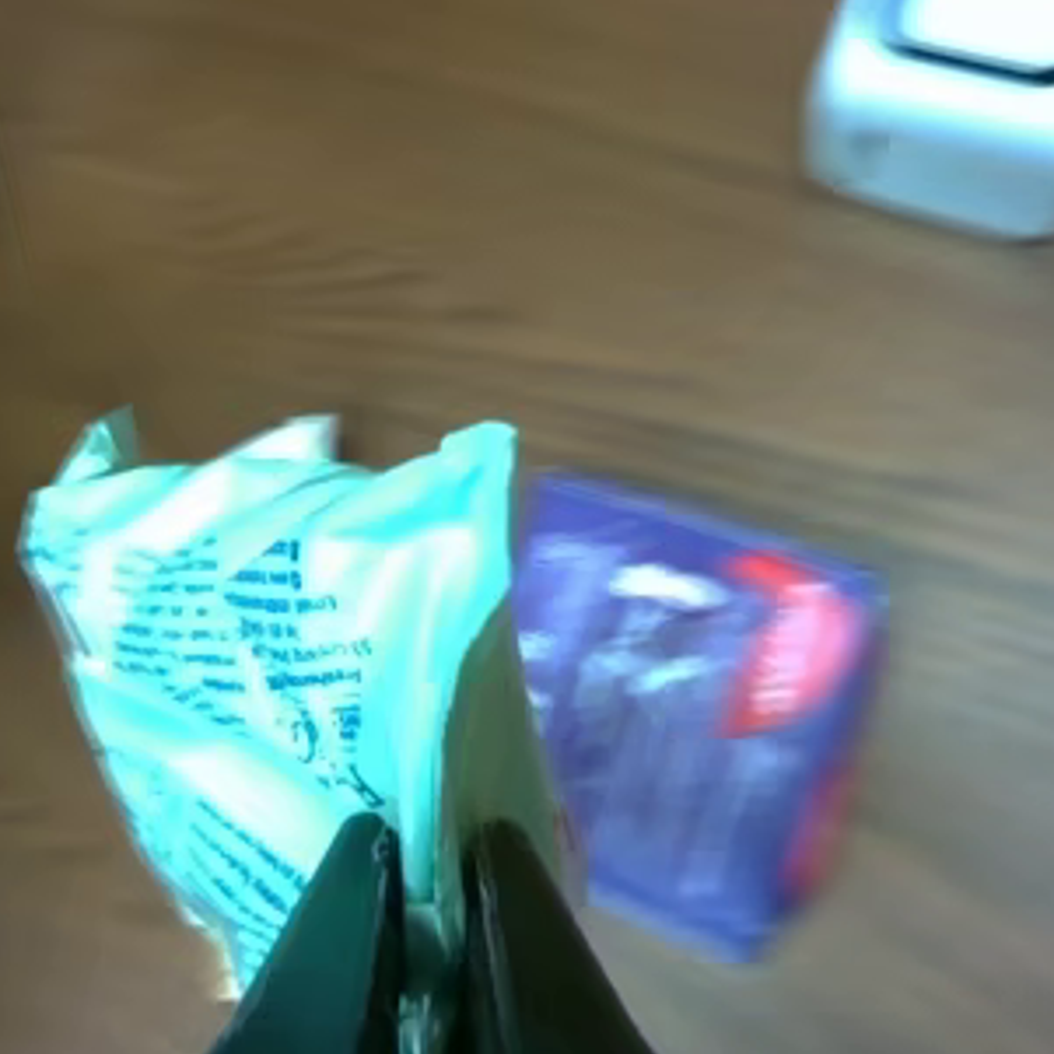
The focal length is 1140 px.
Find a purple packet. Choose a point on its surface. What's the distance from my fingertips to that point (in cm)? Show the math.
Where the fingertips would meet: pixel (428, 885), depth ≈ 9.5 cm
Purple packet: pixel (702, 628), depth ≈ 35.5 cm
Forward = object depth - fingertip depth = 35.5 - 9.5 = 26.0 cm
Right of the fingertips ≈ 8.5 cm
Down from the fingertips ≈ 1.6 cm
Distance = sqrt(forward^2 + right^2 + down^2) = sqrt(26.0^2 + 8.5^2 + 1.6^2) = 27.4 cm
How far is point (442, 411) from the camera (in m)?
0.48
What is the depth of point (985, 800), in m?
0.37
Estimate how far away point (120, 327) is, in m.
0.55
